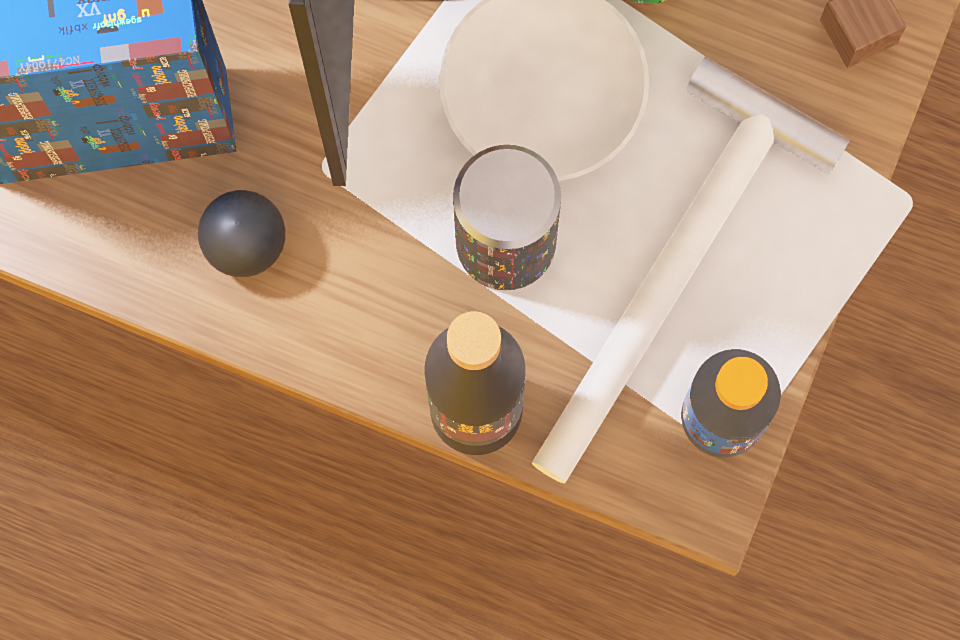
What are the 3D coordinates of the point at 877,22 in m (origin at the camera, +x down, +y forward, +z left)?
(-0.195, 1.556, -0.260)

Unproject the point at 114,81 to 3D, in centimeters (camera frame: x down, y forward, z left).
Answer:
(-14.1, 140.5, 21.6)

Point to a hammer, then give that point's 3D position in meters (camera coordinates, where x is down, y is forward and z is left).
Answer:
(687, 246), at (-0.048, 1.537, -0.134)

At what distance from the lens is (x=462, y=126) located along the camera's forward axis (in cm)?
155.7

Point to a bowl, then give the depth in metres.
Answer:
[546,80], 1.583 metres

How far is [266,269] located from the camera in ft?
5.041

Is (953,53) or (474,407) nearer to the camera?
(474,407)

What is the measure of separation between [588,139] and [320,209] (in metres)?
0.183

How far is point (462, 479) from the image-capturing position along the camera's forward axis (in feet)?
7.032

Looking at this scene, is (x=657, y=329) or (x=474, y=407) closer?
(x=474, y=407)

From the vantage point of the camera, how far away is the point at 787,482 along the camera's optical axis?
84.31 inches

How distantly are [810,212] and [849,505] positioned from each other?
24.69 inches

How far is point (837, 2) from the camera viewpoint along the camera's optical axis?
1.559m

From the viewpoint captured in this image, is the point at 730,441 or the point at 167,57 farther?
the point at 730,441

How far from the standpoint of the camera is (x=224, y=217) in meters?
1.513

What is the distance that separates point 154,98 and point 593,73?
30.8cm

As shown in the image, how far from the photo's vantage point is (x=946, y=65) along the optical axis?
2.223 metres

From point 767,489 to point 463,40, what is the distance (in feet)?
1.166

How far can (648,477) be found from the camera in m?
1.533
